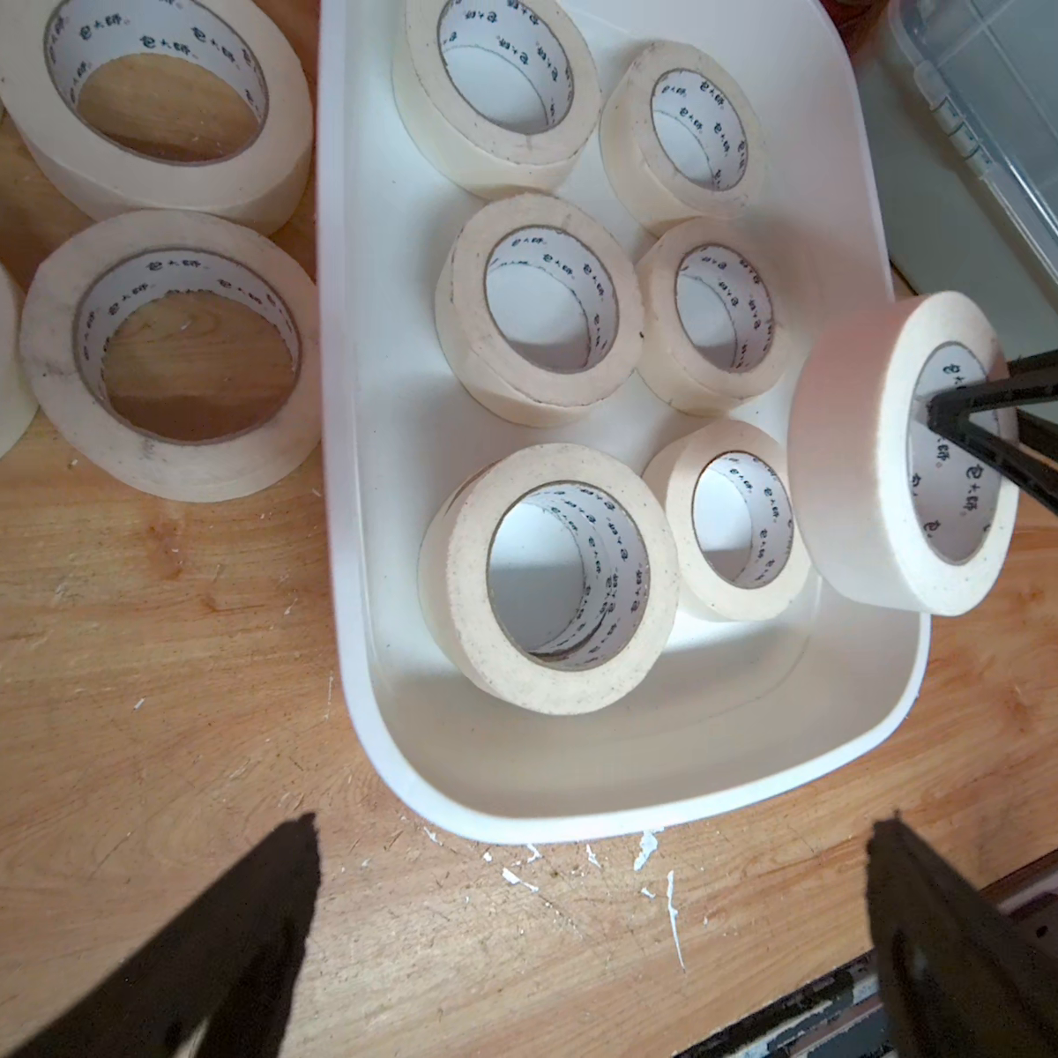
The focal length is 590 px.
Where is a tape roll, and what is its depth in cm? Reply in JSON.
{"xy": [148, 255], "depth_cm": 24.5}
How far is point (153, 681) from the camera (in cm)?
25.3
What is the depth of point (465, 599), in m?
0.242
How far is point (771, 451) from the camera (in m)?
0.380
